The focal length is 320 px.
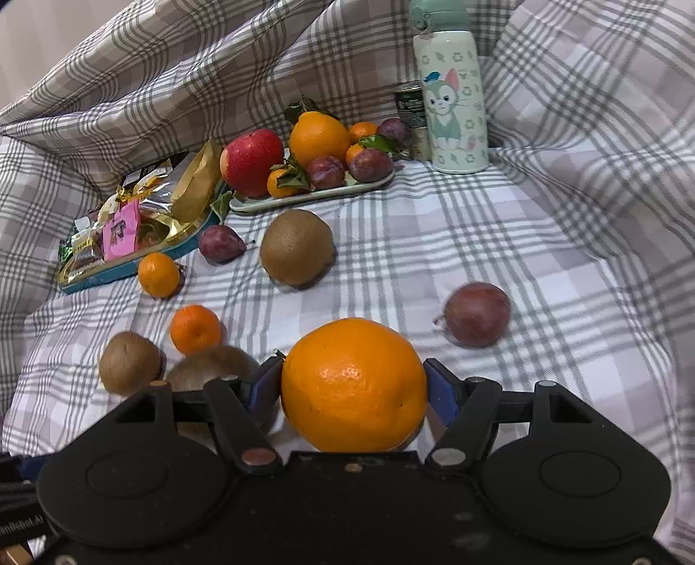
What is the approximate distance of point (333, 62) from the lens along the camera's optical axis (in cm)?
31.3

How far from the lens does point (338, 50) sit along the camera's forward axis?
29.8 centimetres

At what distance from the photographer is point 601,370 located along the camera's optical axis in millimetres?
147

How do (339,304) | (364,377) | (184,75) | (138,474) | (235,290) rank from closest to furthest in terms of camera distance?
(138,474) < (364,377) < (339,304) < (235,290) < (184,75)

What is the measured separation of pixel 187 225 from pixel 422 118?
0.281m

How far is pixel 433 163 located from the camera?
13.04 inches

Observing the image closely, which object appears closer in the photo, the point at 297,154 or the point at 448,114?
the point at 448,114

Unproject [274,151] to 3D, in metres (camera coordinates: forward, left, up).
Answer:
(0.318, 0.087, 0.144)

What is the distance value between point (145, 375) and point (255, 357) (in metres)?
0.090

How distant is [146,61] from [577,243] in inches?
22.10

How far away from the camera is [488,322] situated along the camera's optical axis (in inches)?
6.73

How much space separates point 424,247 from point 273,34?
1.003 ft

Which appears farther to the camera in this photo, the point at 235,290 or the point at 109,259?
the point at 109,259

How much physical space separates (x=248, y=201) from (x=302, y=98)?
0.148 metres

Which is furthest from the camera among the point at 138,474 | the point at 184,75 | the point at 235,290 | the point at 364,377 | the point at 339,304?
the point at 184,75

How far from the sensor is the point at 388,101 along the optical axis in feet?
1.184

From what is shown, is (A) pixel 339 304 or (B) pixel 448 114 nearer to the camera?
(A) pixel 339 304

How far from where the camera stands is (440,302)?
214mm

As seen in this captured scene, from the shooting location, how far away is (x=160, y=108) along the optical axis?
311 mm

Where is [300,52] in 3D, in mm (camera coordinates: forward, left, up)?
(294, 63, 263)

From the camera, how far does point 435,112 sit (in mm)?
282

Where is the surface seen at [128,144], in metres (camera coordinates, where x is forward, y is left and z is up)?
(0.358, 0.335, 0.208)

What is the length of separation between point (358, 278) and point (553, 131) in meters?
0.217
